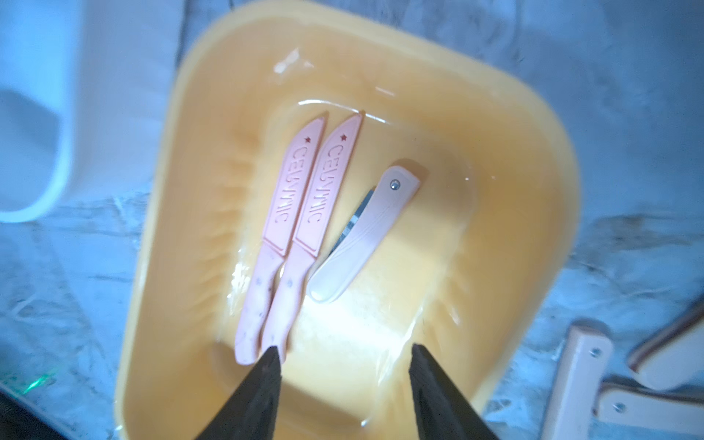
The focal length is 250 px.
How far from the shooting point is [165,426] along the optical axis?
0.459 feet

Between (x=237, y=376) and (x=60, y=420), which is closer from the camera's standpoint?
(x=237, y=376)

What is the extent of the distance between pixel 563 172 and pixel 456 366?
97mm

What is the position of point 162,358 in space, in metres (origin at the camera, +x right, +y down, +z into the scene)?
(-0.103, 0.072, 0.137)

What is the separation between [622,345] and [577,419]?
52mm

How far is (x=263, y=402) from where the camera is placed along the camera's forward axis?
7.6 cm

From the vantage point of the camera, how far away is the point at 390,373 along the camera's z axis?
0.174 m

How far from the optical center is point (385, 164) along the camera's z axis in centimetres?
15.3

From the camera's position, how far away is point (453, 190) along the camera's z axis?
149 mm

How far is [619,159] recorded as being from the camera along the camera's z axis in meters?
0.138

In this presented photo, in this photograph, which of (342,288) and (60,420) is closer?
(342,288)

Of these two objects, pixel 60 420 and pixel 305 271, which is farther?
pixel 60 420

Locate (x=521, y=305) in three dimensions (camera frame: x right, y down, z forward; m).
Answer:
(0.071, 0.033, 0.100)

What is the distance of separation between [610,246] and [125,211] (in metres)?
0.336

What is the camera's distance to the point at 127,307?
210 mm

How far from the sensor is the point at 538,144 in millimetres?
95

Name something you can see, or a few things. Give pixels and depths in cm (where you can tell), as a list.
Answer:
- yellow tub (533,114)
- folded knife (366,233): 15.1 cm

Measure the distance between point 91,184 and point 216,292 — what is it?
0.087 meters
